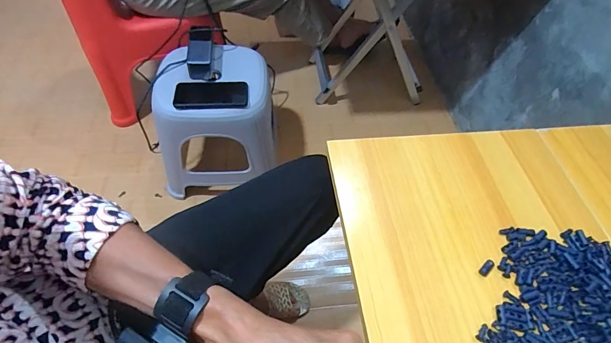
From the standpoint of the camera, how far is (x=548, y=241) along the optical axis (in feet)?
1.25

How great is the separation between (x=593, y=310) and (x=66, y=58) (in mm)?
1626

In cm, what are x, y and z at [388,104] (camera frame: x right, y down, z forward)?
(30.3, -24.5, 127.3)

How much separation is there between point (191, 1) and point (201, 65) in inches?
8.59

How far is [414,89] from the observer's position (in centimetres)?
121.0

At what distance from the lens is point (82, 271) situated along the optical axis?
0.29m

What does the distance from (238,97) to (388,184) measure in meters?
0.46

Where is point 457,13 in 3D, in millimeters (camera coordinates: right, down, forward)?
(516, -535, 1175)

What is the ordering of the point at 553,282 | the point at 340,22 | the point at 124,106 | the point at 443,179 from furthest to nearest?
the point at 340,22 > the point at 124,106 > the point at 443,179 > the point at 553,282

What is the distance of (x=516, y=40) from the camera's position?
921 mm

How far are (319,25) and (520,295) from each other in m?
1.07

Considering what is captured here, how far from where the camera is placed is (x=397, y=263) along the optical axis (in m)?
0.36

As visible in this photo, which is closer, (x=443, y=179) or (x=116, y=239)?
(x=116, y=239)

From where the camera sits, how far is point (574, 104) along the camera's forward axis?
0.76 meters

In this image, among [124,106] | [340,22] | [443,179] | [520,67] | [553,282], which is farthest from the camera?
[340,22]

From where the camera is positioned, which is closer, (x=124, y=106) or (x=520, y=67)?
(x=520, y=67)

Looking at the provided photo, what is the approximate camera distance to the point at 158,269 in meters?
0.28

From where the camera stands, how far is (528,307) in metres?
0.34

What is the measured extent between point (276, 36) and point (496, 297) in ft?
4.12

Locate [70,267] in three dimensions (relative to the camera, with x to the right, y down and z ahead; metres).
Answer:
(-0.194, 0.079, 0.287)

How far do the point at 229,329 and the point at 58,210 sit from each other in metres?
0.18

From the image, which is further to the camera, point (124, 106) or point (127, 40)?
point (124, 106)

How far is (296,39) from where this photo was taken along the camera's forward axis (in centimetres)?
140.2
